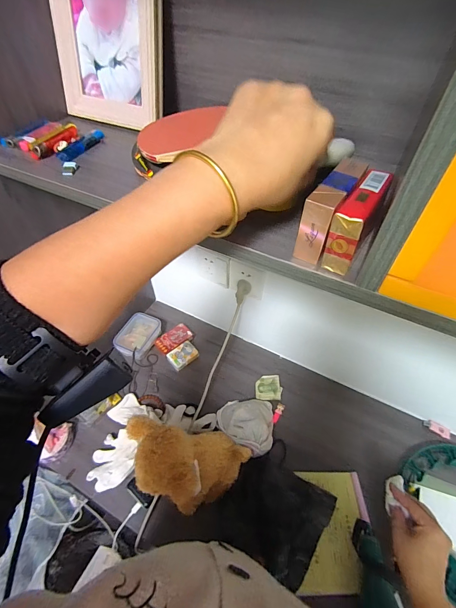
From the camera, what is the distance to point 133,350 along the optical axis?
818 mm

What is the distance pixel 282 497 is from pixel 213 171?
2.056 ft

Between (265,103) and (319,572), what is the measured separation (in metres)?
0.732

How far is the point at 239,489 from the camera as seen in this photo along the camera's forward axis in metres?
0.625

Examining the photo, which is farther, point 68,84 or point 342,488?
point 342,488

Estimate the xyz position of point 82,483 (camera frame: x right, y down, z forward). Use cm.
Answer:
(-31.7, 39.1, 64.3)

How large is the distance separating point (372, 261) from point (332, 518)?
1.969 ft

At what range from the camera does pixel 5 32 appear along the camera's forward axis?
1.240 feet

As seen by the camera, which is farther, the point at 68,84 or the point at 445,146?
the point at 68,84

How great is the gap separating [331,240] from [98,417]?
705 mm

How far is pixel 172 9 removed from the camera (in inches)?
15.15

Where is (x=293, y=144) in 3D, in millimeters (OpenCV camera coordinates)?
(44, -108, 199)

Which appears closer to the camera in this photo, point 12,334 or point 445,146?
point 445,146

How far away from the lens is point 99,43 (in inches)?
16.47

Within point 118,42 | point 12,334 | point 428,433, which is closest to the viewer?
point 12,334

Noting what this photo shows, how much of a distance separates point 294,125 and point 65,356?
0.724 ft

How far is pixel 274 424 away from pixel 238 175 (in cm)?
65.3

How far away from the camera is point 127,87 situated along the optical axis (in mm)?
432

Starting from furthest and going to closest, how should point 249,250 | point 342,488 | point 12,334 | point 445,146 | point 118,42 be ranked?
1. point 342,488
2. point 118,42
3. point 249,250
4. point 12,334
5. point 445,146

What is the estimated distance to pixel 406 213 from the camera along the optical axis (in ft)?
0.612

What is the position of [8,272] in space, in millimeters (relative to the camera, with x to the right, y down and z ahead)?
(-136, -20, 183)

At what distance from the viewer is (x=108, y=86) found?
446 millimetres

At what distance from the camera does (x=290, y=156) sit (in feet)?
0.661
